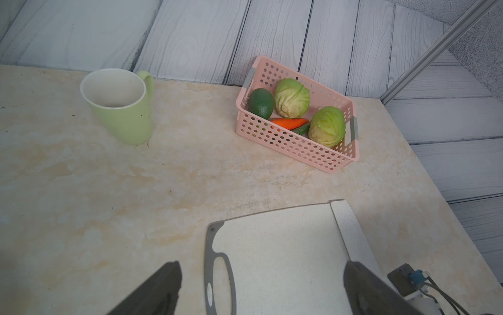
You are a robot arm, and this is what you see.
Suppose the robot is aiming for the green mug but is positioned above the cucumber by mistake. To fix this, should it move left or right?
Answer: Left.
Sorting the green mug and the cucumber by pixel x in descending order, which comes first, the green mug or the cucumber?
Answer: The cucumber.
